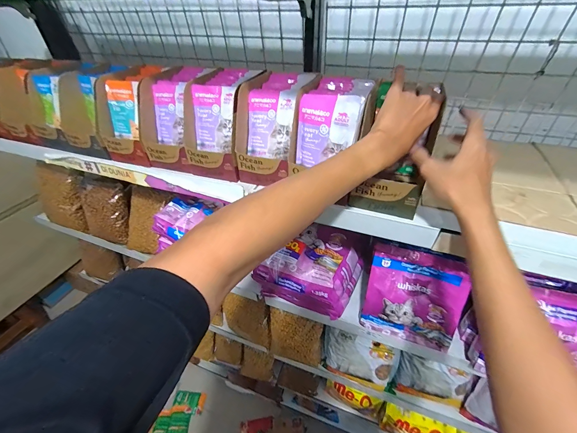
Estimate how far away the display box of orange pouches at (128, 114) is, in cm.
57.9
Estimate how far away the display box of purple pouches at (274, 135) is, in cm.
49.6
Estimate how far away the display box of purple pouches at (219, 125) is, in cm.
52.9
